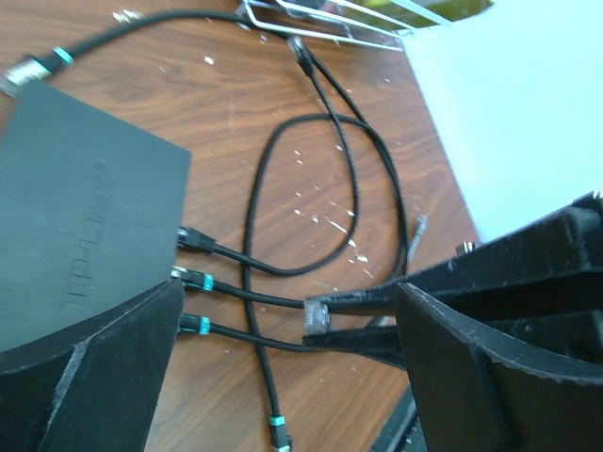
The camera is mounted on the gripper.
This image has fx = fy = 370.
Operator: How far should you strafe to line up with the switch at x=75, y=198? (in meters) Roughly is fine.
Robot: left: 0.12 m
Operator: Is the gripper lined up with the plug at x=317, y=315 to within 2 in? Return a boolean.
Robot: true
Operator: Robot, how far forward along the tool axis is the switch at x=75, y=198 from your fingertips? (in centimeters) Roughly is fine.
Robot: roughly 6 cm
